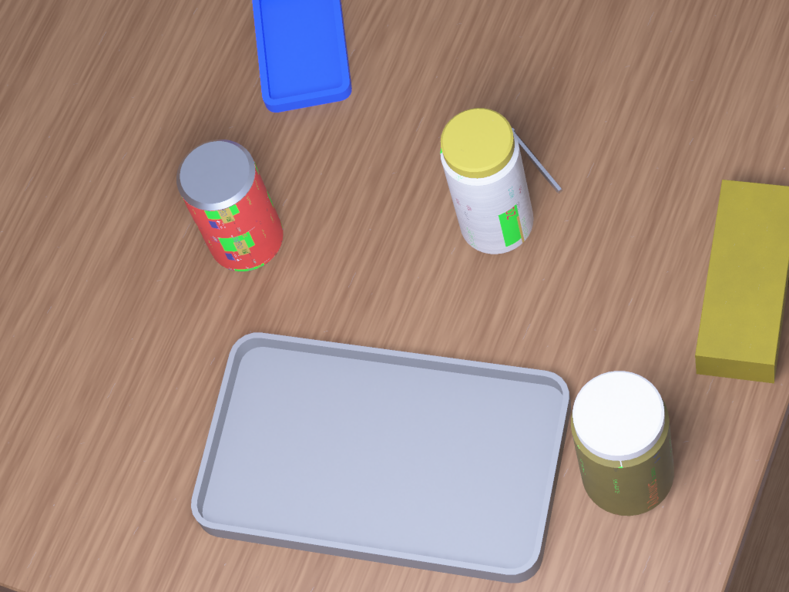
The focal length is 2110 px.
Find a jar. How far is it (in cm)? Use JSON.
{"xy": [486, 180], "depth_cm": 167.0}
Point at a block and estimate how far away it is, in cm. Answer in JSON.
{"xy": [746, 284], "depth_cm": 169.8}
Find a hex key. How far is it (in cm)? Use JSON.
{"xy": [538, 164], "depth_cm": 181.2}
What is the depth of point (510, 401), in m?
1.725
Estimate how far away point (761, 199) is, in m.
1.728
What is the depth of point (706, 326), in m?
1.687
